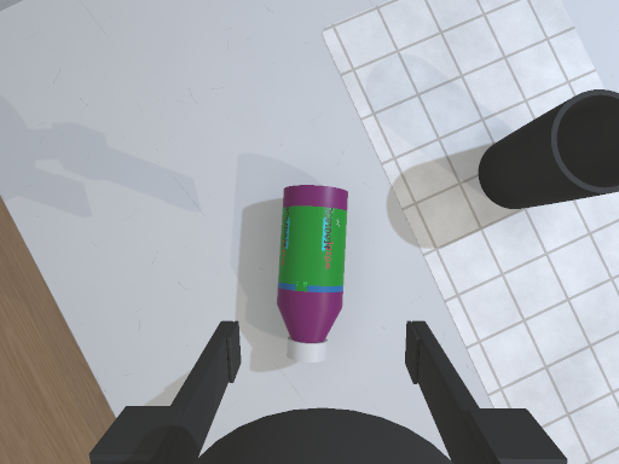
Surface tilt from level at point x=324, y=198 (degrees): 13
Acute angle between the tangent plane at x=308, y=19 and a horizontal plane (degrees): 0
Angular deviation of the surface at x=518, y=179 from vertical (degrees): 1
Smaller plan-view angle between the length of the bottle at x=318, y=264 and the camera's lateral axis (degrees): 87
